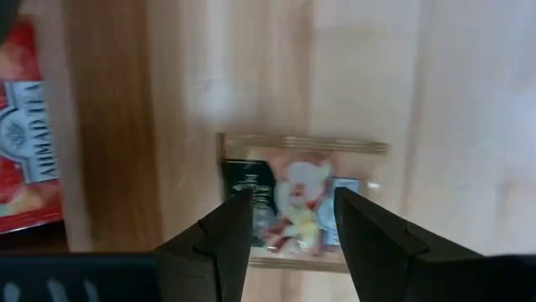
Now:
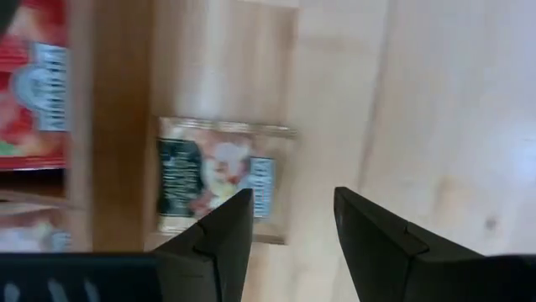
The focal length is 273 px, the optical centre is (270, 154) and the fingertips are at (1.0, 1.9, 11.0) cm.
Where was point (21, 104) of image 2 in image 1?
[6, 157]
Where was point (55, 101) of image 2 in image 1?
[42, 146]
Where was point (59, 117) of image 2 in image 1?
[48, 164]
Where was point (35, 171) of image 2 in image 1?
[30, 229]
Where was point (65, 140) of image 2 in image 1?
[61, 188]
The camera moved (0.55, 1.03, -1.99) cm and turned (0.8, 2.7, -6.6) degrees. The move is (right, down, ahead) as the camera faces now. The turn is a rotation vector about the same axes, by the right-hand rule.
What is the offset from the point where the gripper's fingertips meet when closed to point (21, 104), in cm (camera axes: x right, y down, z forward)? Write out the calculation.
In image 1: (6, 157)
Lens distortion: small
Corrected for the turn = (6, 157) rotated by (-0.8, -2.7, 6.6) degrees = (-19, 128)
Shift in x = -19 − 21 = -40 px
Pixels from centre = -19 − 270 = -289 px
Depth = (focal length × move right − pixels from centre × move ahead) ÷ shift = (273 × 0.55 − (-289) × (-1.99)) ÷ (-40) = (150.15 − 575.11) ÷ (-40) = -424.96 ÷ (-40) = 10.6 cm
Right of the camera = (x − centre x) × depth ÷ focal length = (21 − 270) × 10.6 ÷ 273 = -9.7 cm
Down from the camera = (y − centre y) × depth ÷ focal length = (104 − 154) × 10.6 ÷ 273 = -1.9 cm
From the fingertips = (right, down, depth) − fingertips = (-9.7, -1.9, 10.6) − (1.0, 1.9, 11.0) = (-10.7, -3.8, -0.4) cm
Between the fingers? no
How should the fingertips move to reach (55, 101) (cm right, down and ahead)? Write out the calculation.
In image 1: (42, 146)
Lens distortion: small
Corrected for the turn = (42, 146) rotated by (-0.8, -2.7, 6.6) degrees = (22, 122)
Shift in x = 22 − 55 = -33 px
Pixels from centre = 22 − 270 = -248 px
Depth = (focal length × move right − pixels from centre × move ahead) ÷ shift = (273 × 0.55 − (-248) × (-1.99)) ÷ (-33) = (150.15 − 493.52) ÷ (-33) = -343.37 ÷ (-33) = 10.4 cm
Right of the camera = (x − centre x) × depth ÷ focal length = (55 − 270) × 10.4 ÷ 273 = -8.2 cm
Down from the camera = (y − centre y) × depth ÷ focal length = (101 − 154) × 10.4 ÷ 273 = -2.0 cm
From the fingertips = (right, down, depth) − fingertips = (-8.2, -2.0, 10.4) − (1.0, 1.9, 11.0) = (-9.2, -3.9, -0.6) cm
Between the fingers? no
